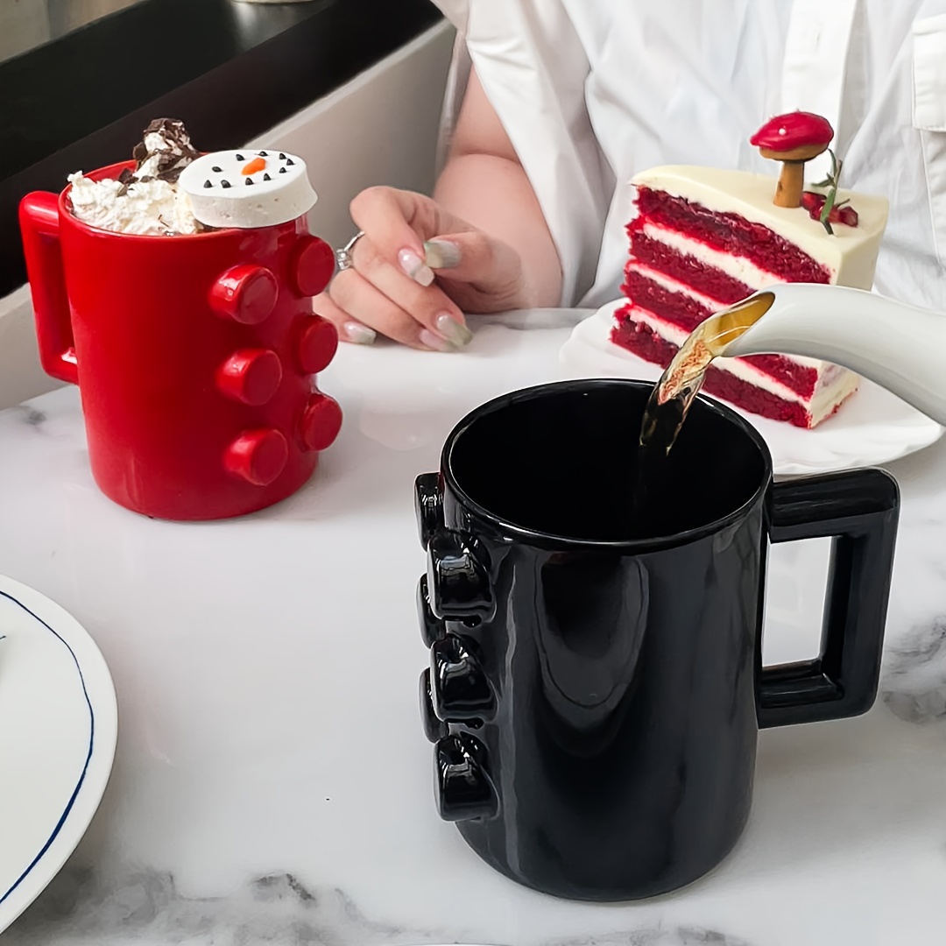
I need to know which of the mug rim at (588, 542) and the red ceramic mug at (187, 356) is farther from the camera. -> red ceramic mug
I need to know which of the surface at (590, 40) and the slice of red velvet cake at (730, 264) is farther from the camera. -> surface at (590, 40)
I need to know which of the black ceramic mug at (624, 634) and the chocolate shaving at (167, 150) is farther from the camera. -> chocolate shaving
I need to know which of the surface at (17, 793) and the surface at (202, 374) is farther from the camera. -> surface at (202, 374)
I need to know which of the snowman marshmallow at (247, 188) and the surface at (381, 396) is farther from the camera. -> surface at (381, 396)
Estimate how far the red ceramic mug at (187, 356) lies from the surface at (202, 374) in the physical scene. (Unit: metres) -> 0.008
